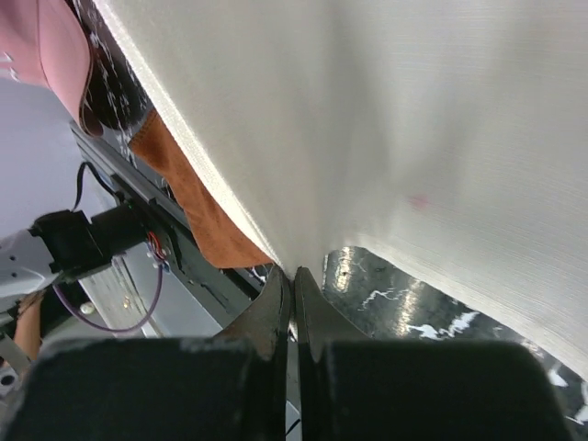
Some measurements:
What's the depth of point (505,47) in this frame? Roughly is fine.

Somewhere near 107 millimeters.

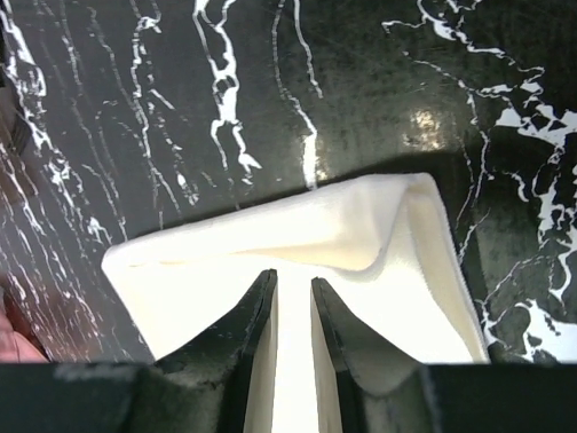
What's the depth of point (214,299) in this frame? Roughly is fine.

Somewhere near 254 millimeters.

